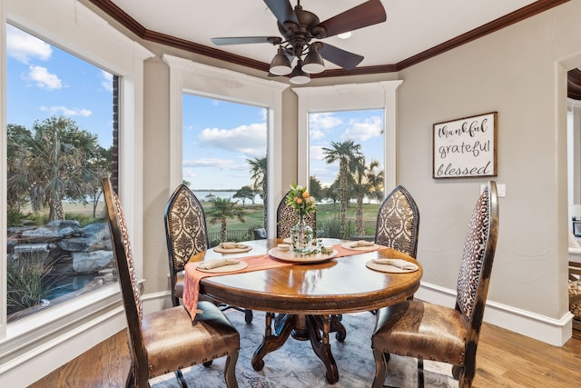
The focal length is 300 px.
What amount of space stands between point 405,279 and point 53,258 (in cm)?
240

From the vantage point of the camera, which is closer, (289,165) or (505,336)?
(505,336)

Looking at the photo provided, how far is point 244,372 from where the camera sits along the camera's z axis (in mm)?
2008

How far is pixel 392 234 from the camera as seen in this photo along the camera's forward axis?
106 inches

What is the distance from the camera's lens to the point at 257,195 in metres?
3.73

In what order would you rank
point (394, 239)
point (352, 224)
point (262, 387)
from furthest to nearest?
1. point (352, 224)
2. point (394, 239)
3. point (262, 387)

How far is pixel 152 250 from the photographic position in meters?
2.96

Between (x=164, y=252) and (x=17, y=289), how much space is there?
119cm

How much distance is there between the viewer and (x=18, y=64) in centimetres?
196

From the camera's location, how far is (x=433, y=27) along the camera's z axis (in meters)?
2.79

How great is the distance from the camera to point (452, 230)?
3.13 m

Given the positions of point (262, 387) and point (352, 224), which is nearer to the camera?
point (262, 387)

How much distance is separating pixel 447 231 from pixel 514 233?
24.9 inches

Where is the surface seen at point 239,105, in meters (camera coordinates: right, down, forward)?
(-0.61, -1.05, 3.60)

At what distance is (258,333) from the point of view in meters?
2.53

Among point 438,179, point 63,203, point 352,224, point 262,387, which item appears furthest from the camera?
point 352,224

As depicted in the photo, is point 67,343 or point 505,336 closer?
point 67,343

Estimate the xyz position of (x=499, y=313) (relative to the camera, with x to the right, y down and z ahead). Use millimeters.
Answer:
(1877, 1067, 2695)

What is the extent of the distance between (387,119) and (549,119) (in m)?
1.60

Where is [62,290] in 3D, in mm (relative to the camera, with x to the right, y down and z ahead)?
(-1707, 719, 2246)

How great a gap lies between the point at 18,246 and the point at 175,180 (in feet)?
4.40

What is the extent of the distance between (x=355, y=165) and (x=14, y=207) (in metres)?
3.28

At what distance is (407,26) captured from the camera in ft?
9.07
